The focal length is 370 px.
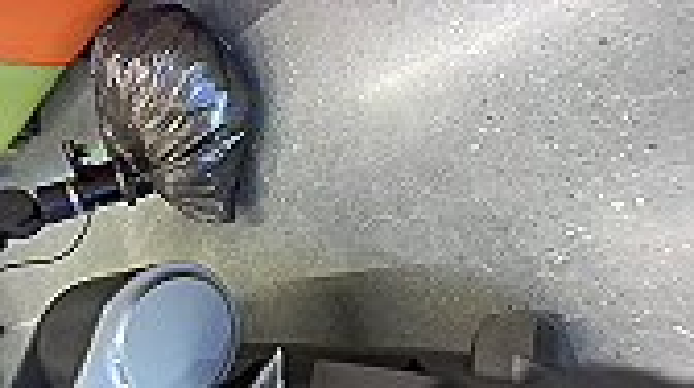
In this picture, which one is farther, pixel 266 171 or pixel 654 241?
pixel 266 171

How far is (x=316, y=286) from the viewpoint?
58.5 centimetres

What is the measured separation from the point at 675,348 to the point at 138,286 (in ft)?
1.55

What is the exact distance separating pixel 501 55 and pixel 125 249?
94.5 centimetres

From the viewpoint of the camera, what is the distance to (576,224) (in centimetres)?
37.1

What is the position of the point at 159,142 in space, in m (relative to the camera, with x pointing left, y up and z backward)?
(0.275, 0.077, -0.550)

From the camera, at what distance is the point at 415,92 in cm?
45.1

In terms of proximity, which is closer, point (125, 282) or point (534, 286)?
point (125, 282)

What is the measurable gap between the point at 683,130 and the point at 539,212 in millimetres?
135

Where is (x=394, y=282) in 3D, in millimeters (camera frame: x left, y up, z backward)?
(-65, -119, -501)

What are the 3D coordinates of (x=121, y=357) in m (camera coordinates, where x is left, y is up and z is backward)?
(0.167, -0.122, -0.277)

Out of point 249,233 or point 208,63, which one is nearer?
point 208,63

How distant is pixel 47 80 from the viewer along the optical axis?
0.80 metres

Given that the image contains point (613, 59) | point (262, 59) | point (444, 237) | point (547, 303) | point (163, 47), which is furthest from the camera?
point (262, 59)

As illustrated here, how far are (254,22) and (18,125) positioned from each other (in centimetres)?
80.3

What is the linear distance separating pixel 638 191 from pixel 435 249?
0.21 metres

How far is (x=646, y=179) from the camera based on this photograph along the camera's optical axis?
0.34 m

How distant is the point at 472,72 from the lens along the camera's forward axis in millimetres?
410

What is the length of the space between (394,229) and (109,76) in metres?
0.47

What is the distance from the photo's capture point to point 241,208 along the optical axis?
660 mm

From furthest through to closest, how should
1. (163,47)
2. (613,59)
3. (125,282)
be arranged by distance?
(163,47), (613,59), (125,282)

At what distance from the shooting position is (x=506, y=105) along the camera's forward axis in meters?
0.39

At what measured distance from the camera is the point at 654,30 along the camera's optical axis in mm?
319
